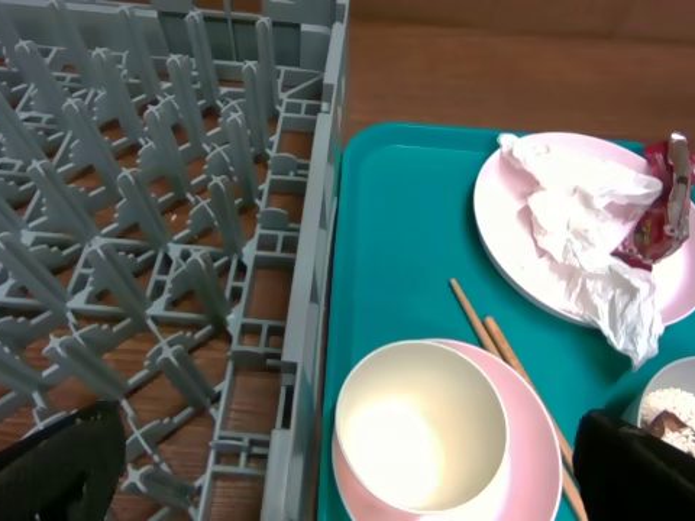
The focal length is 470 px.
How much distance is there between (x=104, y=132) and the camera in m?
0.398

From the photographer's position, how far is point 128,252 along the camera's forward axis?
33.4 centimetres

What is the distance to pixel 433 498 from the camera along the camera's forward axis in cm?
19.3

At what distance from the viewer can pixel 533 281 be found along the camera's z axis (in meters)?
0.337

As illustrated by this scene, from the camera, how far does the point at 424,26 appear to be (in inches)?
20.48

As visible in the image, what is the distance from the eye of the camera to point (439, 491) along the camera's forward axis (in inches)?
7.67

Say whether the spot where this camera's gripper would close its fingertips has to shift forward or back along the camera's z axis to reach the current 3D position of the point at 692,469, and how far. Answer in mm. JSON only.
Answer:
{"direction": "back", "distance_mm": 28}

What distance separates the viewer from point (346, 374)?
303mm

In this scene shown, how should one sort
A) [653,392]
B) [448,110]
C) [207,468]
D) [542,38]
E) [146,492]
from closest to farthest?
[146,492], [207,468], [653,392], [448,110], [542,38]

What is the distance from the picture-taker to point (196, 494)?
256 millimetres

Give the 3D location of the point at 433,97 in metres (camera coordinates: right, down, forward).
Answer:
(0.085, -0.160, 0.460)

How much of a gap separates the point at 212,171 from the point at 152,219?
0.060 metres

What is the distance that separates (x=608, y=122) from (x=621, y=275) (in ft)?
0.742

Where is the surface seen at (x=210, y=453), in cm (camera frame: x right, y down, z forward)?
(-7.7, 10.9, 26.3)

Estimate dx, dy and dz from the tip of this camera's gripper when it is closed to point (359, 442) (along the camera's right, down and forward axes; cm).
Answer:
(0.5, 4.5, 10.9)

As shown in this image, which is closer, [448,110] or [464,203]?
[464,203]

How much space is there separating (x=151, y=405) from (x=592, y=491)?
0.865ft

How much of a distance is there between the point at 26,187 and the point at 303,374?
28.0 cm

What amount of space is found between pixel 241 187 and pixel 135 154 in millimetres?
111

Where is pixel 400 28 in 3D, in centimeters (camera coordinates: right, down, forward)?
(5.8, -25.7, 51.7)

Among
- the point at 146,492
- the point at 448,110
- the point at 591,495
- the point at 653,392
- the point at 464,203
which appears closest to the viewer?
the point at 591,495

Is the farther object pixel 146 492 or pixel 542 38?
pixel 542 38

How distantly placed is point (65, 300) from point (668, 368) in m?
0.372

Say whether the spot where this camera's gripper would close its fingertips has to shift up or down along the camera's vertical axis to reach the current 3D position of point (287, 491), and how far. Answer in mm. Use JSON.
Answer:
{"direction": "down", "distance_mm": 57}

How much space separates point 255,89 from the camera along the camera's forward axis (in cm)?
34.2

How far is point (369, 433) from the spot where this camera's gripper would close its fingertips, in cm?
12.0
